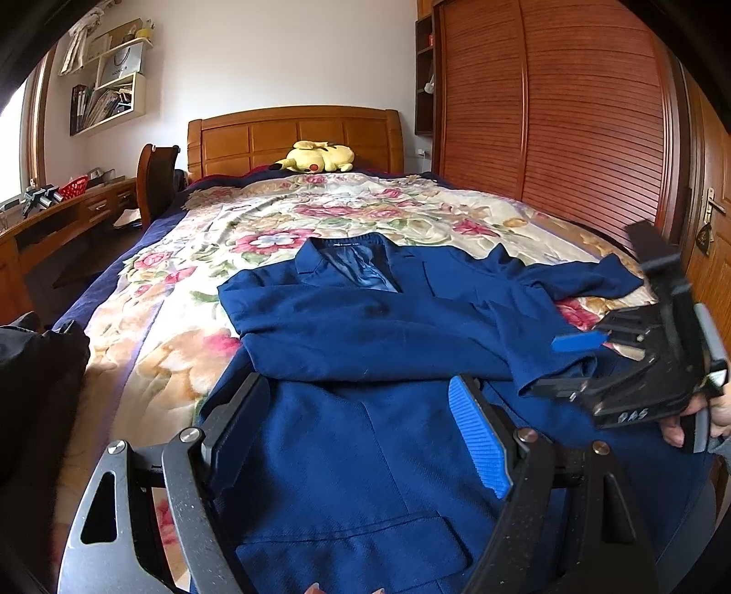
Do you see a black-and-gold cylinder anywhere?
Nope.
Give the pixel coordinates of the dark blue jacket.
(366,439)
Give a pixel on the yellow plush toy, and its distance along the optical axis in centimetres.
(318,156), 141.6 centimetres
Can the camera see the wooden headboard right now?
Yep.
